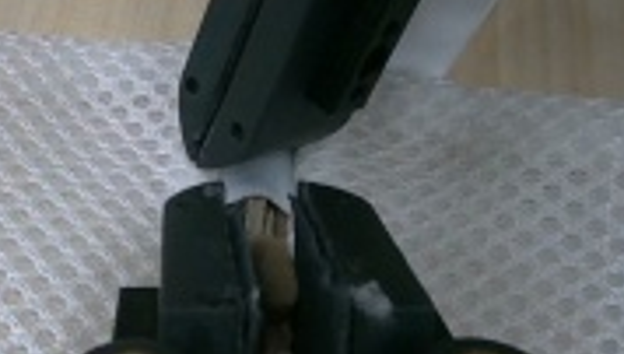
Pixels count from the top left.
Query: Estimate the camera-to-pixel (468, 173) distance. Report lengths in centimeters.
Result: 12.3 cm
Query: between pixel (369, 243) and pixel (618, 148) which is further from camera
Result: pixel (618, 148)
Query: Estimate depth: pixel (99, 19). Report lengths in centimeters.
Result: 14.3 cm
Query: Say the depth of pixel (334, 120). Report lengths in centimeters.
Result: 11.6 cm
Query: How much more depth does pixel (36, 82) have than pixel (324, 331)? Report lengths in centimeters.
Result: 4.8 cm
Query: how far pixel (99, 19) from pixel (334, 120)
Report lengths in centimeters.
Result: 5.6 cm
